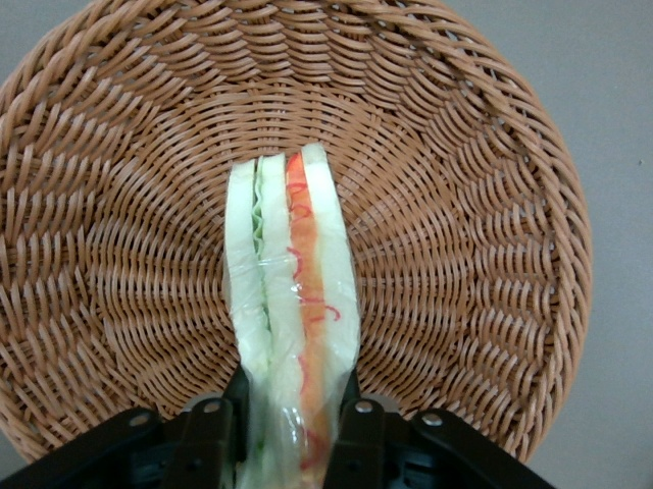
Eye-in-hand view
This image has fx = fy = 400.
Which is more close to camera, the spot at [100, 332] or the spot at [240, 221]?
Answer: spot at [240, 221]
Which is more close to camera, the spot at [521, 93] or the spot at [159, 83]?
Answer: spot at [521, 93]
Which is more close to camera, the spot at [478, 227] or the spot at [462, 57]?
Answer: spot at [462, 57]
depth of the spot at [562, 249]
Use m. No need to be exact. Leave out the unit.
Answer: 0.17
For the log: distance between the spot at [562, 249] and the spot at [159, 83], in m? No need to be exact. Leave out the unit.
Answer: 0.20
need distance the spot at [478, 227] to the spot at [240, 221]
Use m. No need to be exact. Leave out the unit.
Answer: 0.13
